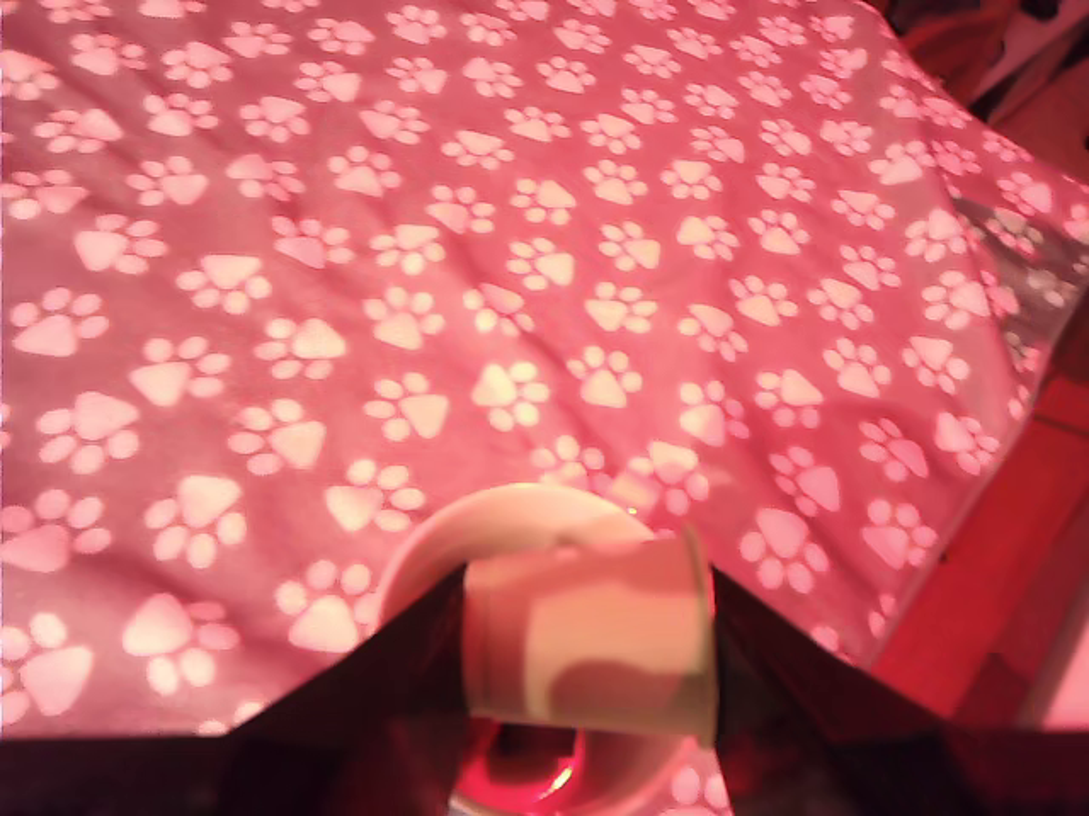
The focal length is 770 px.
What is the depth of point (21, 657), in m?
0.226
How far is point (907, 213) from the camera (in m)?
0.426
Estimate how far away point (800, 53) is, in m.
0.508
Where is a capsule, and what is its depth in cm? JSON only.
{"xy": [587, 631], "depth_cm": 10.9}
